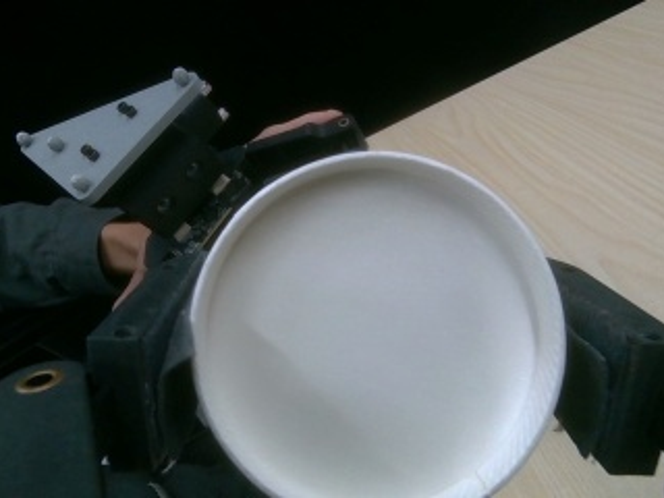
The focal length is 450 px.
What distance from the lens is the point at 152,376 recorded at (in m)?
0.065

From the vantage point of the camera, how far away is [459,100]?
1.607 feet

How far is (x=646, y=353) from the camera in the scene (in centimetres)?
6.7

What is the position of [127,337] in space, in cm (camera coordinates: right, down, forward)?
(-2.9, 1.3, 6.3)

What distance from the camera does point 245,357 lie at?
0.254 feet

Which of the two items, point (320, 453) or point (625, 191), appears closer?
point (320, 453)

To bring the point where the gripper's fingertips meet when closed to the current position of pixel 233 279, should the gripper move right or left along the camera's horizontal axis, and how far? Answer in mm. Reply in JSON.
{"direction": "left", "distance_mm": 23}

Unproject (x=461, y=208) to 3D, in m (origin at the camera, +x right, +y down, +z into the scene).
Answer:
(0.022, -0.007, 0.078)

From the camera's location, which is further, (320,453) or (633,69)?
(633,69)

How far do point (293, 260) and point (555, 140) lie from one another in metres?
0.377

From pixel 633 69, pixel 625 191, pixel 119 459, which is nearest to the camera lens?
pixel 119 459

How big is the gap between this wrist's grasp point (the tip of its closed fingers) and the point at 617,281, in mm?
235

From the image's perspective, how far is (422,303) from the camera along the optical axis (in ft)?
0.261

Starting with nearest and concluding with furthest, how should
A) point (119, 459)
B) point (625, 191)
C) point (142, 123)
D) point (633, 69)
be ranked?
point (119, 459) → point (142, 123) → point (625, 191) → point (633, 69)

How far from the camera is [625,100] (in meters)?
0.387

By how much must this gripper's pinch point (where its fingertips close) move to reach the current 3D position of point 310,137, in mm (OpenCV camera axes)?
(-15, -55, 86)

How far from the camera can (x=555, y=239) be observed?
31.5 cm

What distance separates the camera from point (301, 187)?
0.078m

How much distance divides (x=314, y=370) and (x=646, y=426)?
5.2 cm

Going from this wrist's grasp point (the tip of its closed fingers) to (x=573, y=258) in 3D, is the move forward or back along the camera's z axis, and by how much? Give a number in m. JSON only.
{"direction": "forward", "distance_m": 0.187}

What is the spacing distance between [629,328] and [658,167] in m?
0.324

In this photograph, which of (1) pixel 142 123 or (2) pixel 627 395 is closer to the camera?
(2) pixel 627 395

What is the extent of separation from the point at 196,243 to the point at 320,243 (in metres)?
0.122

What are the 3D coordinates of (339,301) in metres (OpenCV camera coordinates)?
(0.001, 0.009, 0.079)

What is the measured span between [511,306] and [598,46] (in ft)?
1.634

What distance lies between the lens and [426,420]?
0.254 ft
